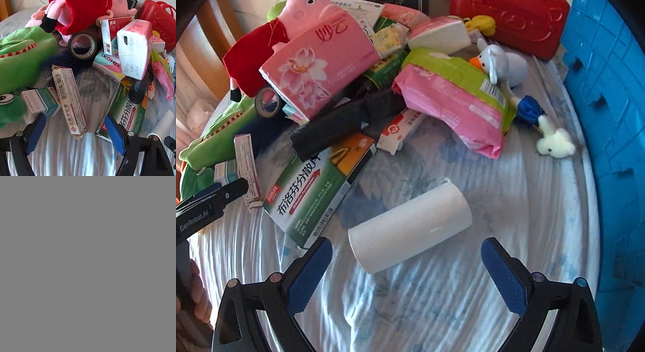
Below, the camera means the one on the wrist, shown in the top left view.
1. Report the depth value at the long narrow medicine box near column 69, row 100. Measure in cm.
12.3 cm.
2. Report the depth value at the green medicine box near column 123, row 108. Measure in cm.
16.9 cm.
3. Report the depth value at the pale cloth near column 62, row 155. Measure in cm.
12.8 cm.
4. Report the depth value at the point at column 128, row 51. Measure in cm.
12.8 cm.
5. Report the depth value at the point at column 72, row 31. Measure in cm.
14.0 cm.
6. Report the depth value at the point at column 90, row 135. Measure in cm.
15.2 cm.
